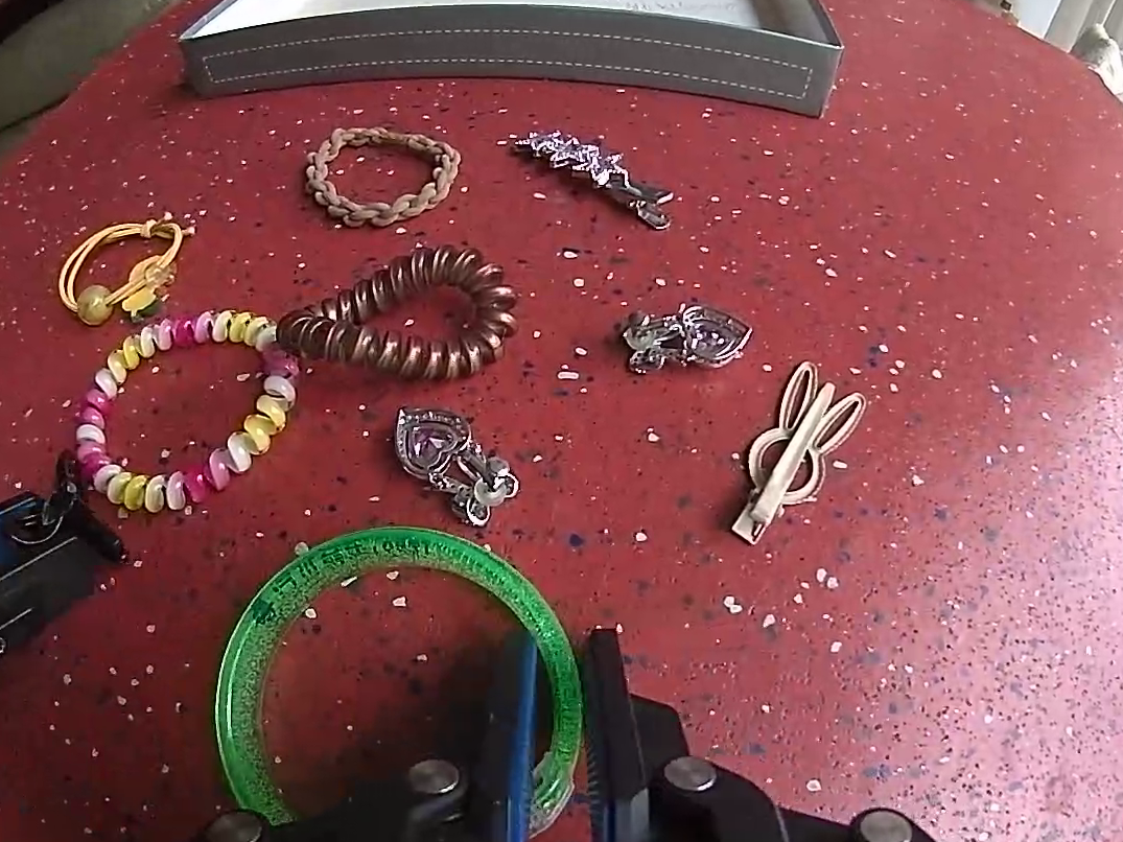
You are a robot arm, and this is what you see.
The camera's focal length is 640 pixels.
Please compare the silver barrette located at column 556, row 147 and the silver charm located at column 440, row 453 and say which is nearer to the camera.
the silver charm

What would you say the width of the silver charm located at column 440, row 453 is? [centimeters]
about 1.4 cm

